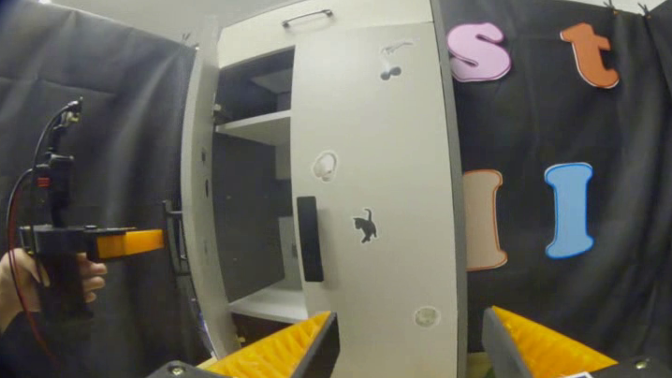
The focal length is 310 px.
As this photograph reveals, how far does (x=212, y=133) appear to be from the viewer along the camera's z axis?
0.656 meters

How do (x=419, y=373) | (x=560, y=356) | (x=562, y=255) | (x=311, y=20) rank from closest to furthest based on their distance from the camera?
1. (x=560, y=356)
2. (x=419, y=373)
3. (x=311, y=20)
4. (x=562, y=255)

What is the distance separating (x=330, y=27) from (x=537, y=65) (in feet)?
2.134

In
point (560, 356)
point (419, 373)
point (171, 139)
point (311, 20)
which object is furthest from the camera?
point (171, 139)

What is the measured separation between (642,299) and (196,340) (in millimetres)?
1768

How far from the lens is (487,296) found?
2.640 feet

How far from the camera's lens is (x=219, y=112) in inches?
26.07

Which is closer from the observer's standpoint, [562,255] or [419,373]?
[419,373]

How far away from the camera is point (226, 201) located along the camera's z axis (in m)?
0.697

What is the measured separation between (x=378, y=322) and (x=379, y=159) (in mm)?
317

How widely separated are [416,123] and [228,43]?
0.554 metres

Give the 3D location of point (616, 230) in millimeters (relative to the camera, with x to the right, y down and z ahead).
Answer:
(872, 157, 629)

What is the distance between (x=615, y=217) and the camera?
633mm

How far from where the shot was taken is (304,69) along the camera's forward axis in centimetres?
52.8

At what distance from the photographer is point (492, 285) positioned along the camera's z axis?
798 millimetres

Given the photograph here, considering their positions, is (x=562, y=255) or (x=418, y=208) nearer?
(x=418, y=208)

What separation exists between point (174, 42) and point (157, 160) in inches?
23.79

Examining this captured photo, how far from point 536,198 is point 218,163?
87.7 centimetres

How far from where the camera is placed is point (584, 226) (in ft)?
2.230

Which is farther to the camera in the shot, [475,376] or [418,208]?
[475,376]

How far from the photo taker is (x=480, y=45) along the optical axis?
759mm

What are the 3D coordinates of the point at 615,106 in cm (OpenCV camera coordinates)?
(87.1, -31.8, 61.0)

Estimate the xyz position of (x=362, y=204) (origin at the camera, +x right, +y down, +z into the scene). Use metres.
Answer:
(0.043, 0.028, 0.480)
